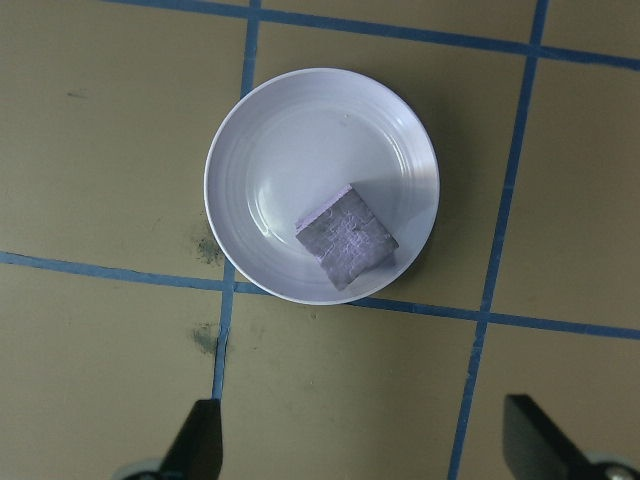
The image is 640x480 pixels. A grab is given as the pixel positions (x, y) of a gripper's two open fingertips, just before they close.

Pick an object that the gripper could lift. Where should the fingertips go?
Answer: [[308, 263], [383, 205]]

